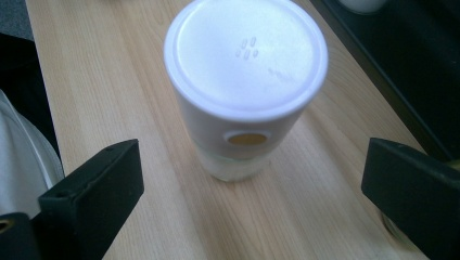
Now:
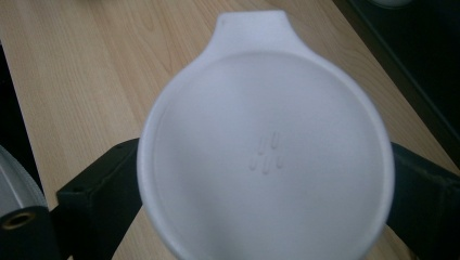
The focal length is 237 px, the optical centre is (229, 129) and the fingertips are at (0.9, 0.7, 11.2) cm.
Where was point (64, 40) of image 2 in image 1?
[86, 28]
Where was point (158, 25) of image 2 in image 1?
[167, 20]
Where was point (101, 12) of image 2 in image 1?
[119, 8]
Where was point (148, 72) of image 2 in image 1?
[157, 56]
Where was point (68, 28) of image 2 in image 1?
[90, 19]
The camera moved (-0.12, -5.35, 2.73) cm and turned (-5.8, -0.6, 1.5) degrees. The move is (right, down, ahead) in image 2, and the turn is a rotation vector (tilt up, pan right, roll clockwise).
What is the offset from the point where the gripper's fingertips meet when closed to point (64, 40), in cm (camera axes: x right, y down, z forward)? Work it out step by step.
In image 1: (86, 28)
Lens distortion: small
Corrected for the turn = (86, 28) rotated by (5.8, 0.6, -1.5) degrees = (79, 3)
Parallax in y = 3 − 40 = -37 px
Pixels from centre = 3 − 129 = -126 px
Depth = (focal length × move down − pixels from centre × move ahead) / parallax = (237 × (-5.35) − (-126) × 2.73) / (-37) = (-1267.95 − (-343.98)) / (-37) = -923.97 / (-37) = 25.0 cm
Right of the camera ≈ -17.6 cm
Down from the camera ≈ -9.5 cm
Offset = (right, down, depth) − fingertips = (-17.6, -9.5, 25.0) − (0.9, 0.7, 11.2) = (-18.5, -10.2, 13.8) cm
Between the fingers? no
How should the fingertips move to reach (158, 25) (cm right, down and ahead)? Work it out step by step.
In image 1: (167, 20)
Lens distortion: small
Corrected for the turn = (167, 20) rotated by (5.8, 0.6, -1.5) degrees = (163, -8)
Parallax in y = -8 − 25 = -33 px
Pixels from centre = -8 − 129 = -137 px
Depth = (focal length × move down − pixels from centre × move ahead) / parallax = (237 × (-5.35) − (-137) × 2.73) / (-33) = (-1267.95 − (-374.01)) / (-33) = -893.94 / (-33) = 27.1 cm
Right of the camera ≈ -8.2 cm
Down from the camera ≈ -12.1 cm
Offset = (right, down, depth) − fingertips = (-8.2, -12.1, 27.1) − (0.9, 0.7, 11.2) = (-9.1, -12.8, 15.9) cm
Between the fingers? no
